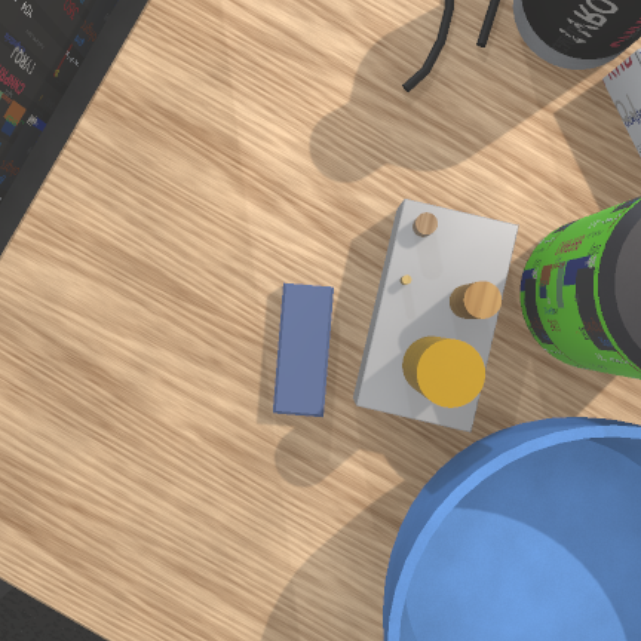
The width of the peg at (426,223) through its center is 0.010 m.
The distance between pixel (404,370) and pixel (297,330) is 0.057 m.
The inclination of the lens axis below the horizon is 90°.
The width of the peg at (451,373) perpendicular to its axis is 0.026 m.
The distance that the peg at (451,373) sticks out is 0.048 m.
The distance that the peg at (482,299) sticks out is 0.033 m.
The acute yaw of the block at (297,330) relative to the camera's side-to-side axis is 85°.
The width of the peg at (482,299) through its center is 0.015 m.
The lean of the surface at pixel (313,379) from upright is 90°.
